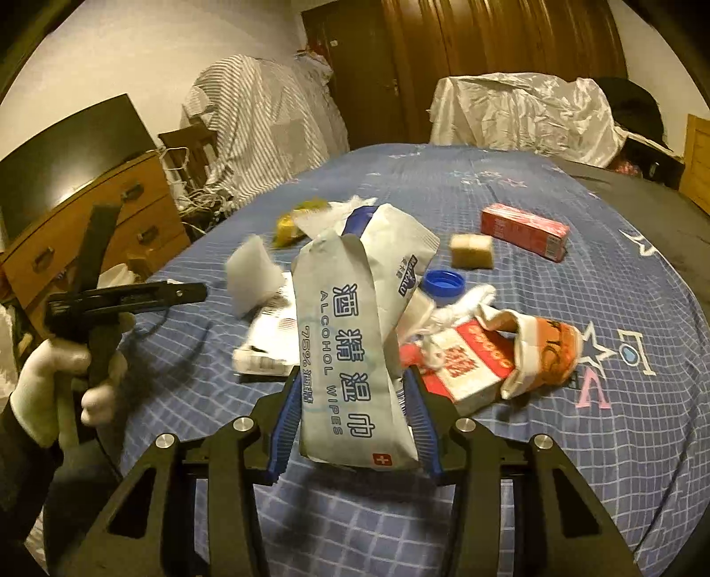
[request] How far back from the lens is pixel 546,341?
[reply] Approximately 6 inches.
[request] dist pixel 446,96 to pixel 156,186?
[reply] Around 62 inches, point to point.
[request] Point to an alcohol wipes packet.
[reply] 351,355
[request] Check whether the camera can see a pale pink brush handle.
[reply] no
